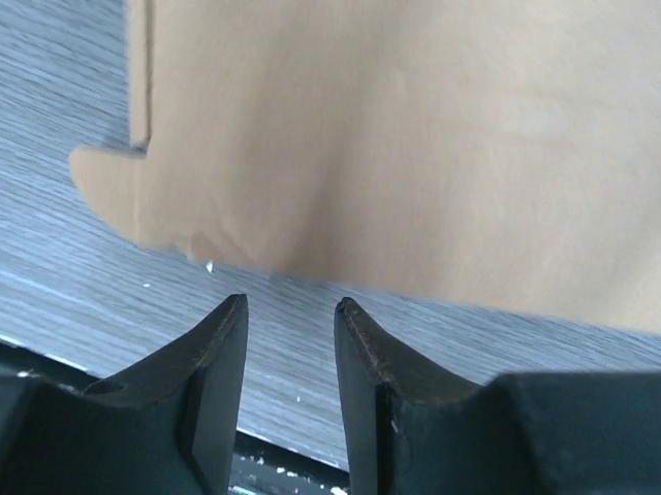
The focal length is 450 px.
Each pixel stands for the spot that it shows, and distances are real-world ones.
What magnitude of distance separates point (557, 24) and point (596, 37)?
1.4 centimetres

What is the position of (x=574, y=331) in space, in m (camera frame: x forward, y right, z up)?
(0.179, 0.094, -0.033)

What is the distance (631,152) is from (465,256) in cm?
6.5

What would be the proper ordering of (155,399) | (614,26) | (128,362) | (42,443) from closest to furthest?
(42,443) < (155,399) < (614,26) < (128,362)

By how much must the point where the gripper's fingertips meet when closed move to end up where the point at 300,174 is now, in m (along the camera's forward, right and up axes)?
(0.009, 0.003, 0.045)

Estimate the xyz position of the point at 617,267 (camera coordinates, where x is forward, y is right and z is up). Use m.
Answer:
(0.171, 0.105, -0.007)

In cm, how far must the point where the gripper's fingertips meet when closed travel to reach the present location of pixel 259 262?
2.5

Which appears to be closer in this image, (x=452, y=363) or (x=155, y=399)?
(x=155, y=399)

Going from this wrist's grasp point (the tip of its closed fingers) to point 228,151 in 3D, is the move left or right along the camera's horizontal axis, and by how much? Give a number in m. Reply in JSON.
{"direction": "left", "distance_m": 0.021}

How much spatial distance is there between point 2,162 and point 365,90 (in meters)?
0.13

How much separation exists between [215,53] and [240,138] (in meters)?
0.03

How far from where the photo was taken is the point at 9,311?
169 millimetres

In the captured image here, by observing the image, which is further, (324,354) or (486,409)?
(324,354)

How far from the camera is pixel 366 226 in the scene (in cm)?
16.3

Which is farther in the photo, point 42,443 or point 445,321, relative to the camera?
point 445,321

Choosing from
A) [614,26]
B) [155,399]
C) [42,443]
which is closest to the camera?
[42,443]

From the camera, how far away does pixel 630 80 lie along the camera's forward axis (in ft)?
0.50

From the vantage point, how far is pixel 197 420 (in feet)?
0.24

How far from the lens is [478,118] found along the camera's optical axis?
0.508ft

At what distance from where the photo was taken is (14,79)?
146mm

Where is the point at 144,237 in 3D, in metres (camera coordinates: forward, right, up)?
(0.159, -0.069, 0.004)

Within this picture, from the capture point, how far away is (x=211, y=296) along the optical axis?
0.557 ft

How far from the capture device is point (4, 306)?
0.17 meters

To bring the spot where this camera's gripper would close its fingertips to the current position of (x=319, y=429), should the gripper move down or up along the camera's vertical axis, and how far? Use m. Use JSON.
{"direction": "down", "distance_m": 0.057}

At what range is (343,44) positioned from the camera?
0.14m

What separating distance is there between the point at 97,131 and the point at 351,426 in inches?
5.08

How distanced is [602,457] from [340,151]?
0.439 feet
